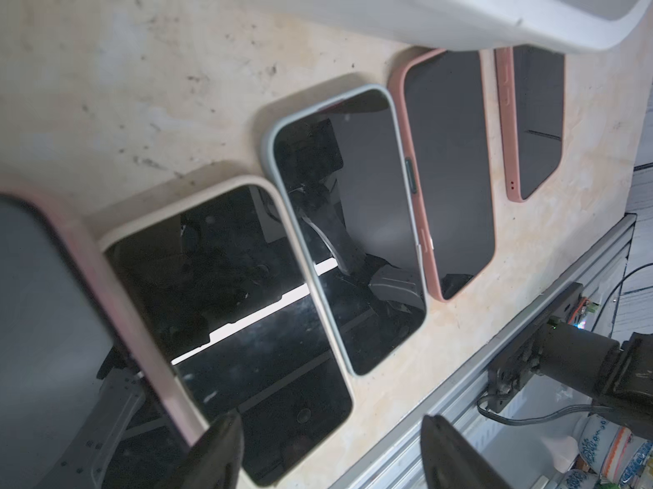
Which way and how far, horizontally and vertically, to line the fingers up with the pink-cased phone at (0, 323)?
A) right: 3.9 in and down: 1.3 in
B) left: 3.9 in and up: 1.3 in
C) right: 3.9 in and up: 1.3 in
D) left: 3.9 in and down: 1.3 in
B
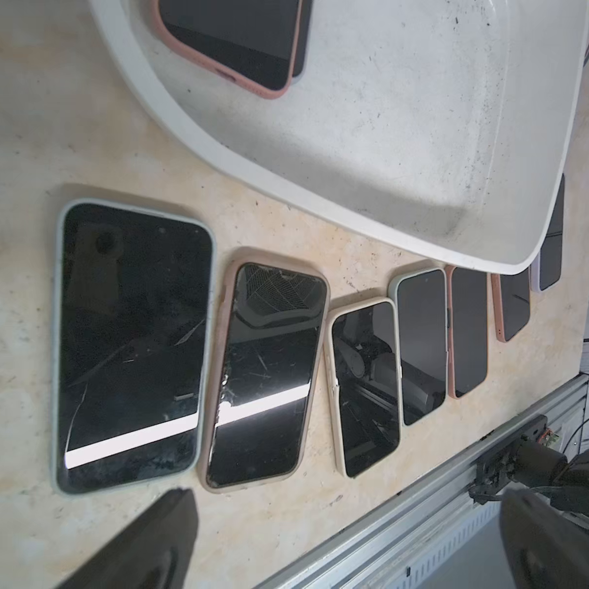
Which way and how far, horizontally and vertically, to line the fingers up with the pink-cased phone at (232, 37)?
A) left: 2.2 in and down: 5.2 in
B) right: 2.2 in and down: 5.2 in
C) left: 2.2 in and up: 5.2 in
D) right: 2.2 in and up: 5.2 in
C
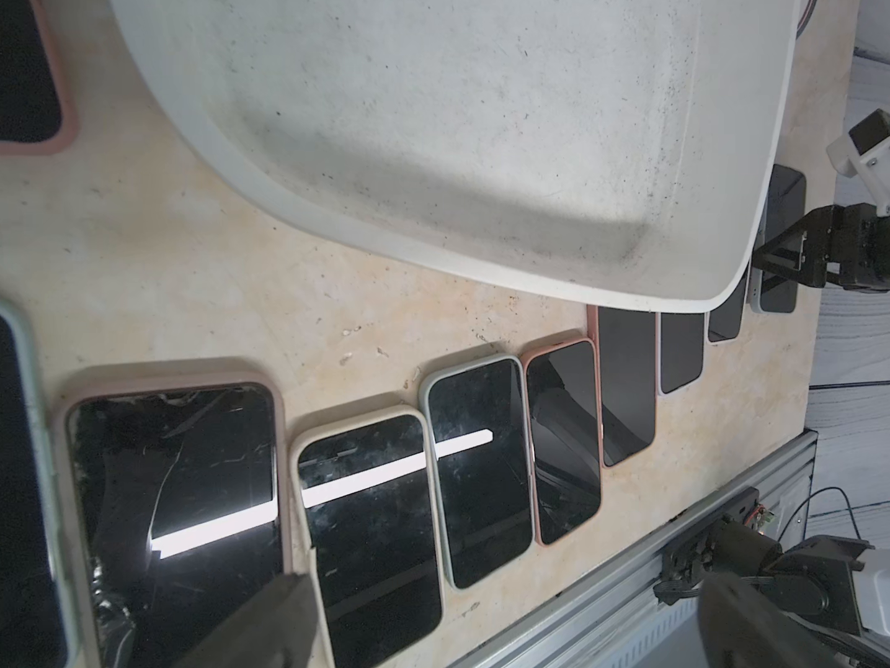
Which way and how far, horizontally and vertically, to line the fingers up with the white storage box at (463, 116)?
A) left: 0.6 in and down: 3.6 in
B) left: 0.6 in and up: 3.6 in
B
